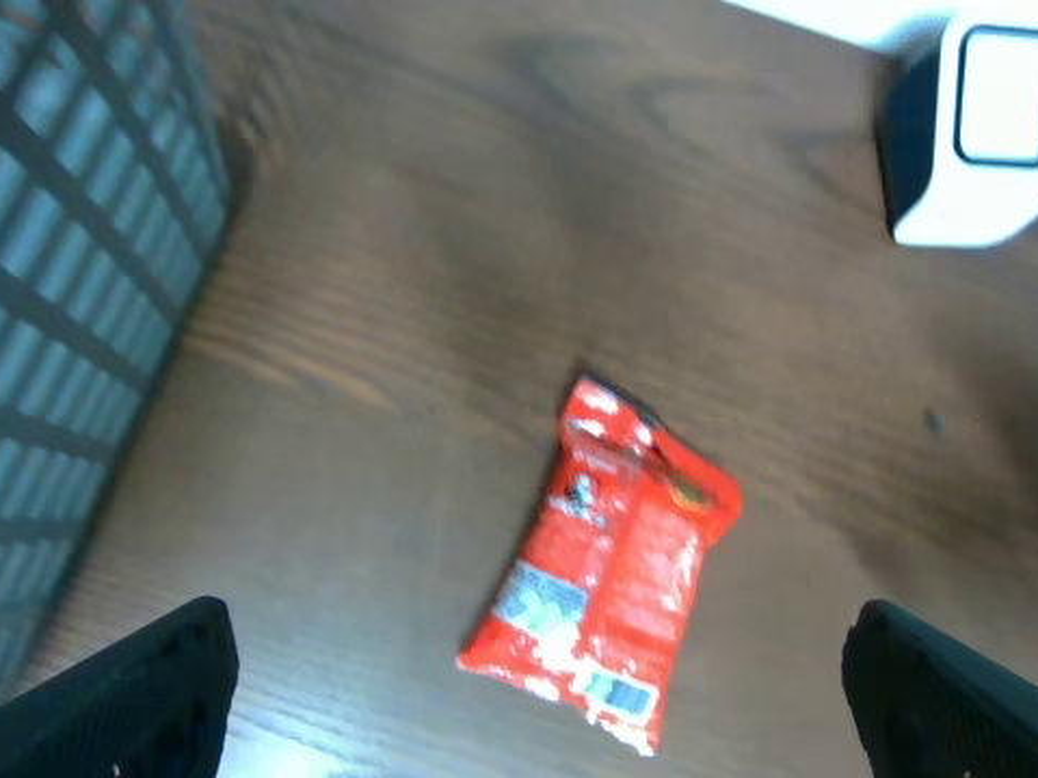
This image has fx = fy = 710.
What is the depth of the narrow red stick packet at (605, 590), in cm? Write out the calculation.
Physical size ≈ 15.8 cm
Edges: (559, 700), (671, 436)
Size in the image = √((671 - 559)² + (700 - 436)²) = 287 px
Distance = focal length · physical size / size in the image = 710 · 15.8 / 287 = 39.1 cm
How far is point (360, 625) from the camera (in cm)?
37.5
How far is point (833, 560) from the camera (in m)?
0.422
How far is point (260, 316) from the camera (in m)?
0.404
